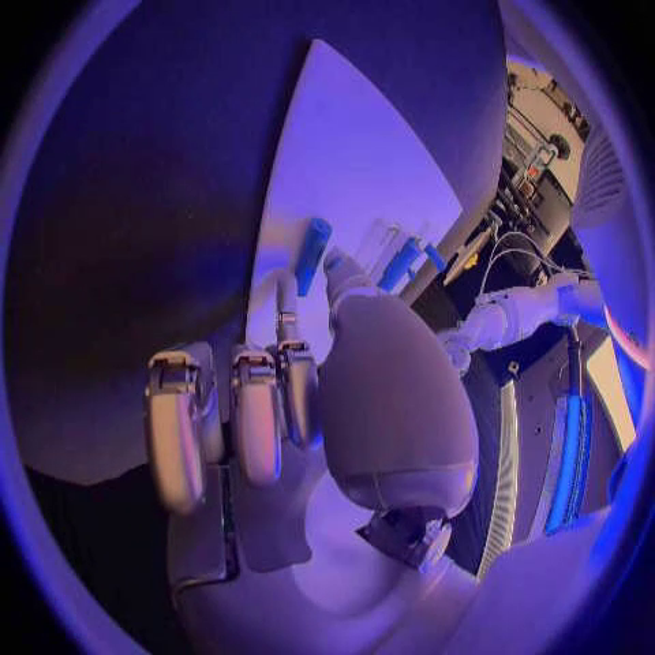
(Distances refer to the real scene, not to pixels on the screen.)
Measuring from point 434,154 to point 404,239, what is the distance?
3.02 inches

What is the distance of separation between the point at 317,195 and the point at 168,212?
0.274ft

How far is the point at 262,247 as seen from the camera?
0.108 m

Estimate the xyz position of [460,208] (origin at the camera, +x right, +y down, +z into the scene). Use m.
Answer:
(0.264, -0.182, 0.270)

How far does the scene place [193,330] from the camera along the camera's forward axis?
0.118 meters

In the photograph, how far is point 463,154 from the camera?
0.149 metres

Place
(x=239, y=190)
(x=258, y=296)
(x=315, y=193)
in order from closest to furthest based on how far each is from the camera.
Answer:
(x=239, y=190) < (x=315, y=193) < (x=258, y=296)

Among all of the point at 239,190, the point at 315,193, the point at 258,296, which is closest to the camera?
the point at 239,190

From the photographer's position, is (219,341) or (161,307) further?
(219,341)

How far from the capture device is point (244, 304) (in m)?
0.138

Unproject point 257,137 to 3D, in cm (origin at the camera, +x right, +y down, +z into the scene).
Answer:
(-3.1, -7.0, 6.4)

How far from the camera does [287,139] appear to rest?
0.070 m

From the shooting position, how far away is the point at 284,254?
12.3 cm

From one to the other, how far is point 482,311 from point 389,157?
1.299ft

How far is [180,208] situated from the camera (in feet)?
0.210

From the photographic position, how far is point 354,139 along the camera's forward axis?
8.6 cm

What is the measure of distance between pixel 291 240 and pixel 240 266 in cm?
3.7

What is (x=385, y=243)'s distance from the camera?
0.169 m

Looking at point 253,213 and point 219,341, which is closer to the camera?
point 253,213

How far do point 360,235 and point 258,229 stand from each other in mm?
95

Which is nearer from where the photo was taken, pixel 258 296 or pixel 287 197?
pixel 287 197

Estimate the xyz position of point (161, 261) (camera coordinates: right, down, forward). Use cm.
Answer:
(-8.6, -2.7, 7.3)

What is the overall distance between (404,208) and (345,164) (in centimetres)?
9.9
